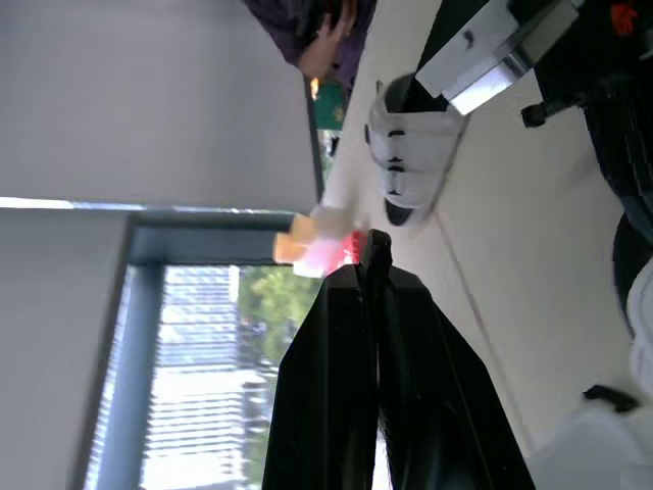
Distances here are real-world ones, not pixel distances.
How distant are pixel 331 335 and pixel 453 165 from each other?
0.335m

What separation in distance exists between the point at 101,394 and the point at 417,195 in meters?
0.852

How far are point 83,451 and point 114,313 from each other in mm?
291

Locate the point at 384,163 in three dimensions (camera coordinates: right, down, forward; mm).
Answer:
(50, -73, 359)

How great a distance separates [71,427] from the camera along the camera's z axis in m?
0.819

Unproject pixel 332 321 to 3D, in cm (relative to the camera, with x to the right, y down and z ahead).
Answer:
(0.1, 1.3, 7.0)

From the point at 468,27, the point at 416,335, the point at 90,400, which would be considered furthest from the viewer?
the point at 90,400

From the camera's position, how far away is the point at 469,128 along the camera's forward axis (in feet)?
1.130

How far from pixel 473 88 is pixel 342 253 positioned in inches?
19.52

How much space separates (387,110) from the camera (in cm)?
34.2

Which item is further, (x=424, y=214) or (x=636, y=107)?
(x=424, y=214)

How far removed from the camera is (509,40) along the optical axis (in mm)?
119

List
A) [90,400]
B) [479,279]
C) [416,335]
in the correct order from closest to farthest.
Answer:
[416,335]
[479,279]
[90,400]

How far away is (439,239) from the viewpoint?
390 mm

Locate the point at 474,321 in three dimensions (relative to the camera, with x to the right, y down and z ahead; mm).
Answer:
(120, 61, 329)

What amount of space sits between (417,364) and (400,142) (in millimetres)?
299

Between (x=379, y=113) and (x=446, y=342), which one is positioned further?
(x=379, y=113)

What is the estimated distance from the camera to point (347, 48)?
90.9cm

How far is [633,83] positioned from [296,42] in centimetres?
95.3

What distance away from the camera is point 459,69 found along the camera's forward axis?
0.431ft

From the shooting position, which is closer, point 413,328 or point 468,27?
point 413,328

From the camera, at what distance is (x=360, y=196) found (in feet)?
2.060

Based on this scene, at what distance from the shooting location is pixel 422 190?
351 millimetres
